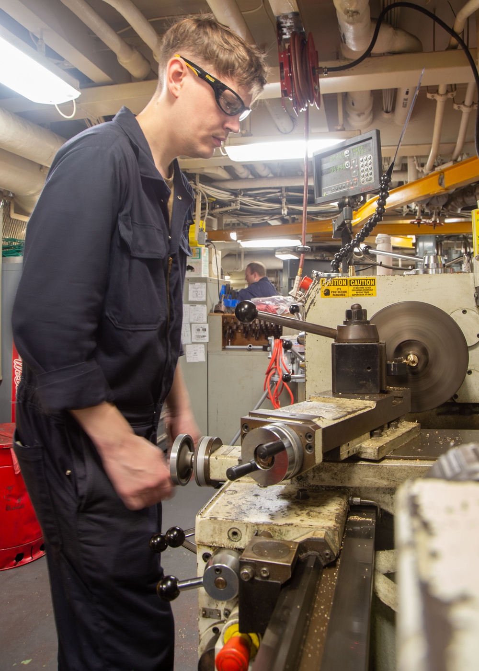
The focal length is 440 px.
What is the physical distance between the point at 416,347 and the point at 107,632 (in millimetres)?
917

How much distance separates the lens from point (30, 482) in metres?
0.78

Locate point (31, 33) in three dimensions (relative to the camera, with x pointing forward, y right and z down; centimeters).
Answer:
(206, -97, -141)

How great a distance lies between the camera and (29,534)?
205cm

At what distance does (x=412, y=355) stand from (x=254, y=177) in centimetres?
355

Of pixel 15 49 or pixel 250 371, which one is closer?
pixel 15 49

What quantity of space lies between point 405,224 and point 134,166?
15.6ft

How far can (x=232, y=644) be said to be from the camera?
0.47 m

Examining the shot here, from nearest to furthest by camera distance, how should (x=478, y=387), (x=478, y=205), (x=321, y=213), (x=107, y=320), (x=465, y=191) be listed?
(x=107, y=320), (x=478, y=387), (x=478, y=205), (x=465, y=191), (x=321, y=213)

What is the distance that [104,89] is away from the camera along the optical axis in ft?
8.00

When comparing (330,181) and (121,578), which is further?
(330,181)

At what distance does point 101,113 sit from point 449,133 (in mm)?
2439

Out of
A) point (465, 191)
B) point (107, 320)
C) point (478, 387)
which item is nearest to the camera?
point (107, 320)

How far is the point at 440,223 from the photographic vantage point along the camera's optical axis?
4.68m

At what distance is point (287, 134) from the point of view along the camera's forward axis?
110 inches

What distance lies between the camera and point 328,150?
1.64m

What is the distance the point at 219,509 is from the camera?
63 centimetres

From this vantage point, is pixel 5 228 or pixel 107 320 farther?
pixel 5 228

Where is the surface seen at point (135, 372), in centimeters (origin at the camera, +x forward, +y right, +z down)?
(81, -19, 7)

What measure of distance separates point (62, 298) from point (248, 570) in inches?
17.8

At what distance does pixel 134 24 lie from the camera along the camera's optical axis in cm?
191

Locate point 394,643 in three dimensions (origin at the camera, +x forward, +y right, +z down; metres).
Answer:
(0.66, 0.23, 0.46)

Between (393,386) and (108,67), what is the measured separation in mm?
2494
